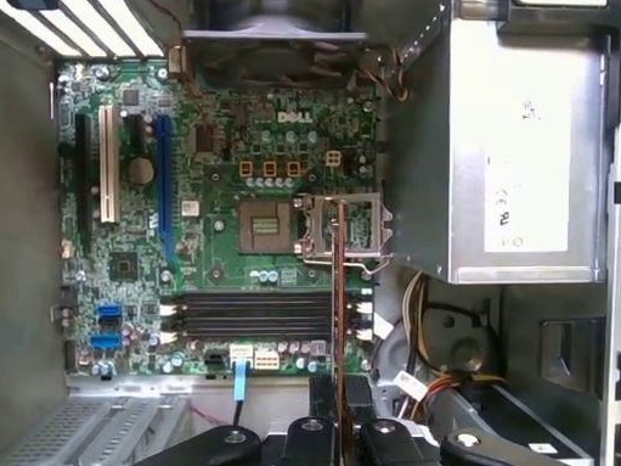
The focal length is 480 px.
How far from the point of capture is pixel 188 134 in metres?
0.37

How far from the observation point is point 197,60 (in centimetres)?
26.2

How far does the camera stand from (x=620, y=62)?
230mm

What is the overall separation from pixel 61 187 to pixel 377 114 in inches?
9.89

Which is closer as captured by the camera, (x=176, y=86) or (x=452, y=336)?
(x=176, y=86)

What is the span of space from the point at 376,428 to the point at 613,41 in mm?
225

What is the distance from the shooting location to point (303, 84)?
0.32 meters

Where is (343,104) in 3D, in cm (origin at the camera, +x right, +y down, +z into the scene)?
(2.5, -9.9, 37.5)

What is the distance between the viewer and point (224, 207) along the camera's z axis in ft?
1.22

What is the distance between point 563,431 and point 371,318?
0.14 metres

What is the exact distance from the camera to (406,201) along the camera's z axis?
321mm

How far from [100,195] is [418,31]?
0.25 metres

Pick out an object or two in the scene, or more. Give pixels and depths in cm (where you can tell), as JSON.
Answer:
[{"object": "ram", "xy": [339, 301]}, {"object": "grey power supply", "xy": [503, 155], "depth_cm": 23.9}, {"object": "green motherboard", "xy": [212, 180], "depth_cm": 37.0}]

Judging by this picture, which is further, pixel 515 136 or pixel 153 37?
pixel 153 37

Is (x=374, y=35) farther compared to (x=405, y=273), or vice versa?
(x=405, y=273)

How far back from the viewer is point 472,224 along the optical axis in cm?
23.9

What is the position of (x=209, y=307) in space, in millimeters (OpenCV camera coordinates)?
(-78, 57, 368)

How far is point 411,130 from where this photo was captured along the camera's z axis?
308 millimetres
